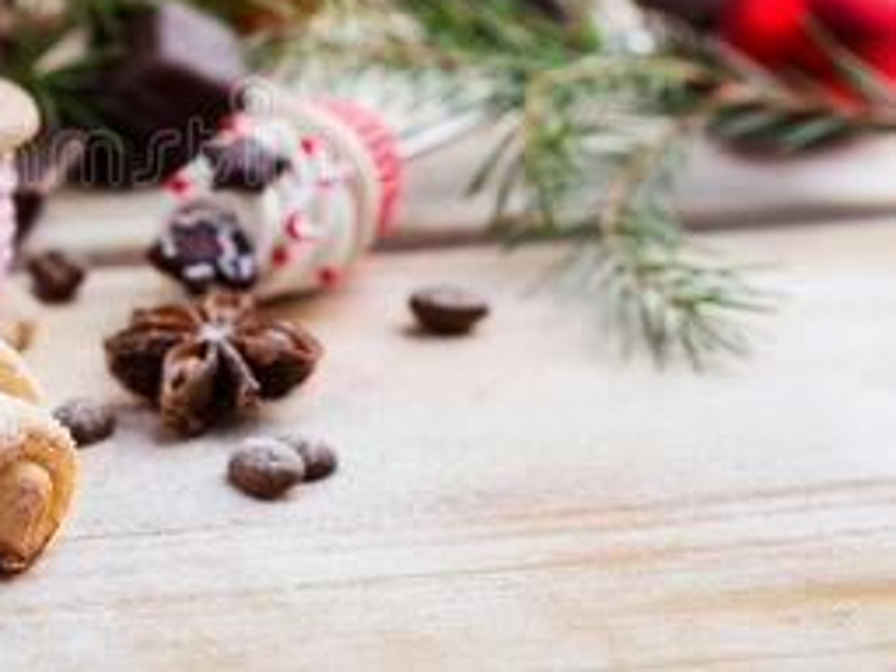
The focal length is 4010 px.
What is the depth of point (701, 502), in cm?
52.8
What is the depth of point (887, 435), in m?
0.545
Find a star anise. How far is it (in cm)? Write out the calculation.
Position in the image: (211, 358)
Opposite edges: (110, 362), (320, 355)
Span in pixels = √((320 - 110)² + (362 - 355)²) = 210 px
Real span ≈ 2.9 cm
Depth = focal length × real span / span in pixels = 4010 × 2.9 / 210 = 55.4 cm
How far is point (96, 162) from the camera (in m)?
0.620
